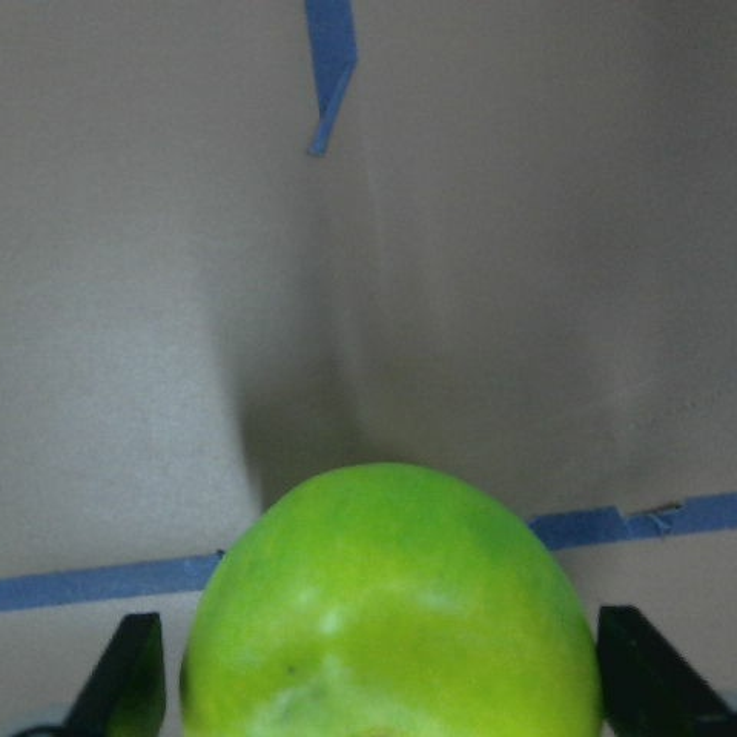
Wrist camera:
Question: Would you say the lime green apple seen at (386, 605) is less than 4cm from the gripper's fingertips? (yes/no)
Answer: Yes

